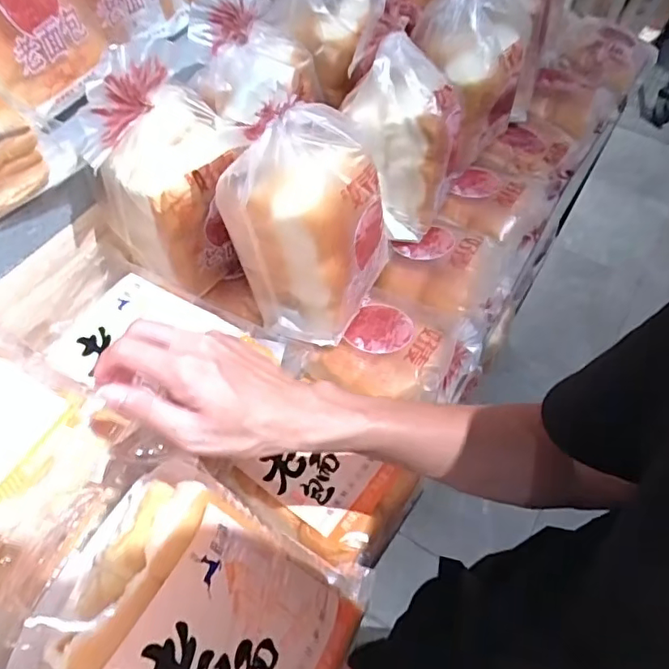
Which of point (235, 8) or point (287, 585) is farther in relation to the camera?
point (235, 8)

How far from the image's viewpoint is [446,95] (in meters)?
0.60

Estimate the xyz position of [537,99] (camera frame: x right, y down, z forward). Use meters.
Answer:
(0.319, -0.370, 0.887)

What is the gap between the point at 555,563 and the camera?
381 mm

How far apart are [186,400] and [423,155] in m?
0.39

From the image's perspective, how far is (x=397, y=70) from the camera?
572 millimetres

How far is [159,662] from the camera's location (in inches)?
12.13

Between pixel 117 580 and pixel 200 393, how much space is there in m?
0.14

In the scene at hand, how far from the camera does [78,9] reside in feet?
1.79

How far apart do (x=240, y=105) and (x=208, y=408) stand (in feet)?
1.18

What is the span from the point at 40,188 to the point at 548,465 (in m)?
0.49

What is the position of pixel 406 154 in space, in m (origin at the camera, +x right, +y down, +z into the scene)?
(0.078, -0.193, 0.605)

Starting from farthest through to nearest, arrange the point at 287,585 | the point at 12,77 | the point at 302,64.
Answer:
the point at 302,64, the point at 12,77, the point at 287,585

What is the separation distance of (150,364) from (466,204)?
0.52 m

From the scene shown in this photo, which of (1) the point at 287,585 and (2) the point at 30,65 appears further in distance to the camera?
(2) the point at 30,65

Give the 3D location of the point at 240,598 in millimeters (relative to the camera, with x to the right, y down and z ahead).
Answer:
(-56, 158, 339)

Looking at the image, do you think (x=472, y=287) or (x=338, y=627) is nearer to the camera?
(x=338, y=627)

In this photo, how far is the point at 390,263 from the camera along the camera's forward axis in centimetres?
66.8

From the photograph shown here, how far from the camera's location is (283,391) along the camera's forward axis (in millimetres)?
389

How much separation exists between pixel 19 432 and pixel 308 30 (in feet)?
1.70

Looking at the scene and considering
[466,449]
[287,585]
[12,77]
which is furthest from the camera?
[12,77]

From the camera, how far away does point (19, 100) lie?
0.51m

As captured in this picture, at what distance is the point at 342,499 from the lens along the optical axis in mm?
533
